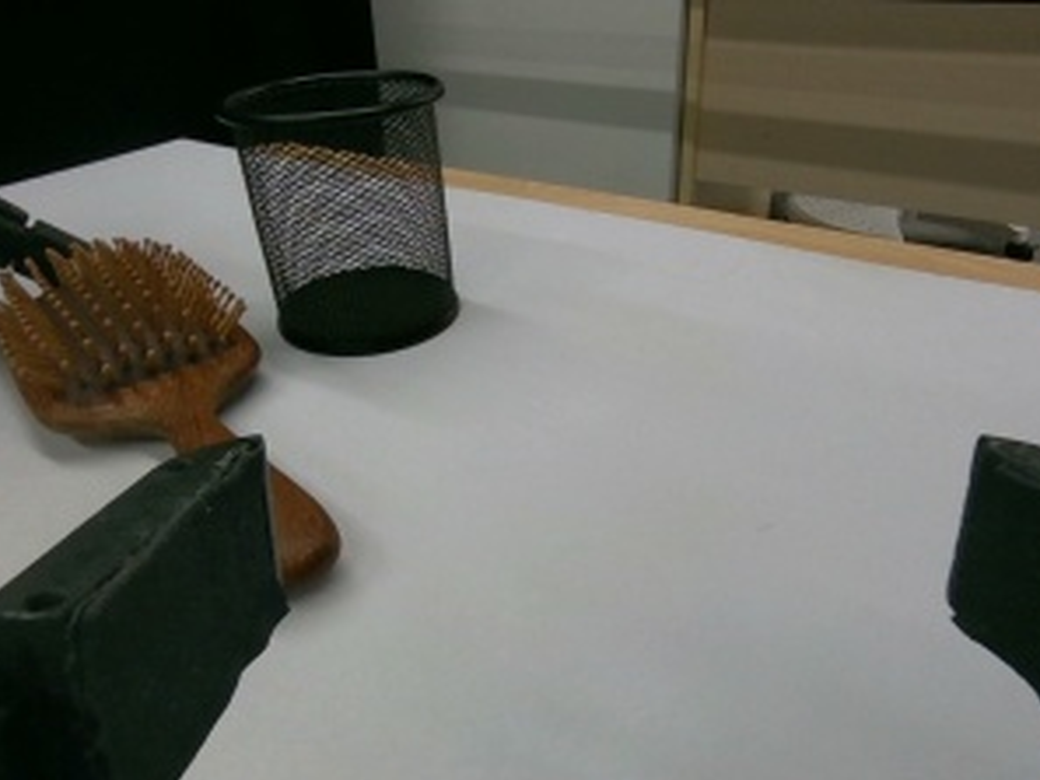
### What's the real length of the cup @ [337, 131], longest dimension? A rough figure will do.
Roughly 126 millimeters

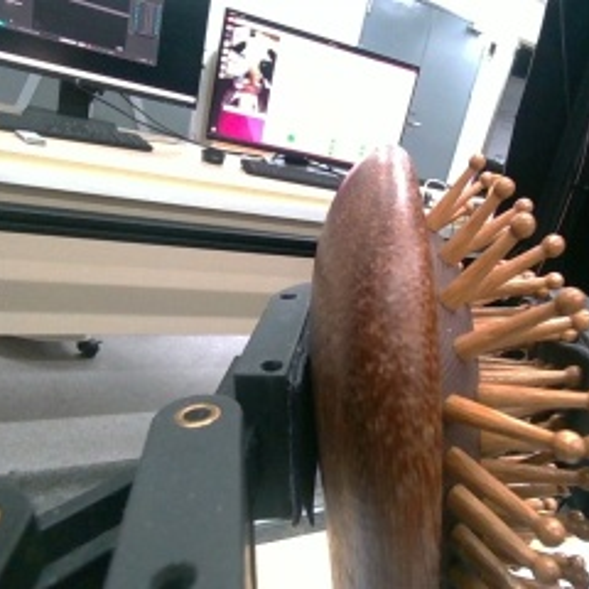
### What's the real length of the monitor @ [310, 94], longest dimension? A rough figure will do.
Roughly 605 millimeters

